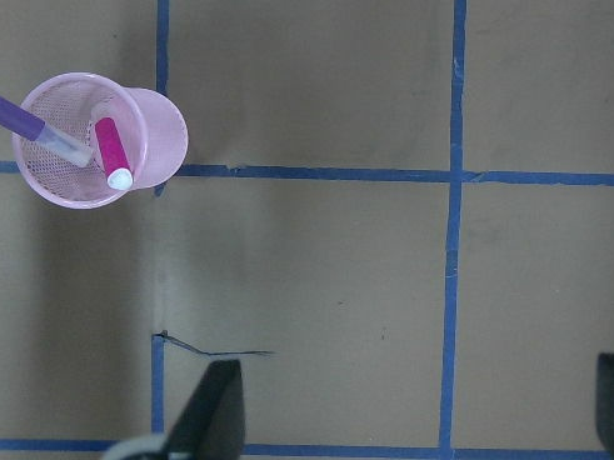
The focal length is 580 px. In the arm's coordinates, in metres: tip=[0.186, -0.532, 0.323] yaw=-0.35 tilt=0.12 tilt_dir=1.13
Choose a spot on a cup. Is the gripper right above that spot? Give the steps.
Cup: pixel (145, 129)
Going straight down, the gripper lands at: (385, 231)
Error right in the picture ≈ -0.159 m
Error up in the picture ≈ 0.083 m
Picture right, in the arm's axes = (cos(yaw), sin(yaw)) = (cos(-0.35), sin(-0.35)) = (0.939, -0.343)
Picture up, in the arm's axes = (-sin(yaw), cos(yaw)) = (0.343, 0.939)
Move = error right × picture right + error up × picture up = -0.159 × (0.939, -0.343) + 0.083 × (0.343, 0.939) = (-0.121, 0.132) m
Target = tip + move = (0.186, -0.532) + (-0.121, 0.132) = (0.065, -0.400) m
Distance to move = √((-0.121)² + 0.132²) = 0.179 m
Lined up (within 0.02 m)? 0.179 ≥ 0.02, so no
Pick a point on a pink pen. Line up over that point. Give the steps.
Pink pen: pixel (111, 154)
Going straight down, the gripper lands at: (385, 231)
Error right in the picture ≈ -0.181 m
Error up in the picture ≈ 0.067 m
Picture right, in the arm's axes = (cos(yaw), sin(yaw)) = (cos(-0.35), sin(-0.35)) = (0.939, -0.343)
Picture up, in the arm's axes = (-sin(yaw), cos(yaw)) = (0.343, 0.939)
Move = error right × picture right + error up × picture up = -0.181 × (0.939, -0.343) + 0.067 × (0.343, 0.939) = (-0.147, 0.125) m
Target = tip + move = (0.186, -0.532) + (-0.147, 0.125) = (0.039, -0.407) m
Distance to move = √((-0.147)² + 0.125²) = 0.193 m
Lined up before the move (within 0.02 m)? 0.193 ≥ 0.02, so no
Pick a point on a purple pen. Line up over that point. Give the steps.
Purple pen: pixel (26, 123)
Going straight down, the gripper lands at: (385, 231)
Error right in the picture ≈ -0.214 m
Error up in the picture ≈ 0.086 m
Picture right, in the arm's axes = (cos(yaw), sin(yaw)) = (cos(-0.35), sin(-0.35)) = (0.939, -0.343)
Picture up, in the arm's axes = (-sin(yaw), cos(yaw)) = (0.343, 0.939)
Move = error right × picture right + error up × picture up = -0.214 × (0.939, -0.343) + 0.086 × (0.343, 0.939) = (-0.171, 0.154) m
Target = tip + move = (0.186, -0.532) + (-0.171, 0.154) = (0.015, -0.378) m
Distance to move = √((-0.171)² + 0.154²) = 0.230 m
Lined up before the move (within 0.02 m)? 0.230 ≥ 0.02, so no
